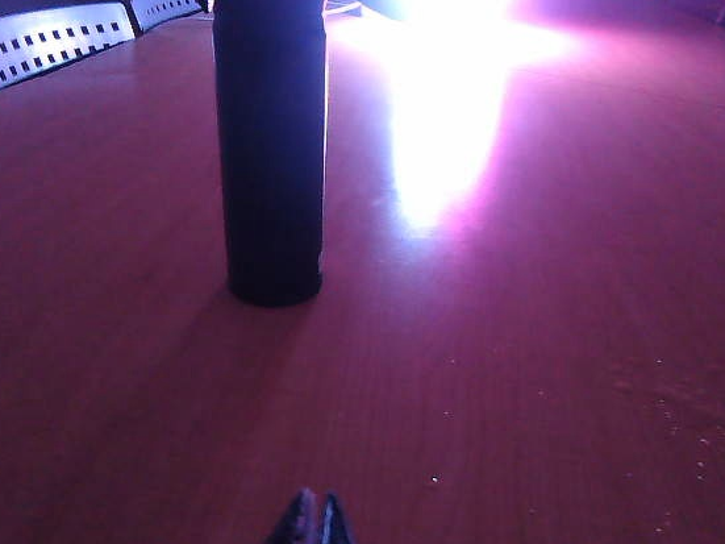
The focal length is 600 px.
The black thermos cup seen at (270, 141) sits 320 mm from the camera.
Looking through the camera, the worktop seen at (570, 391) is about 306 mm away.
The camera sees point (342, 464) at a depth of 262 mm.
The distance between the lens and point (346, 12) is 1343 mm.
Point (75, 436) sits 275 mm from the camera.
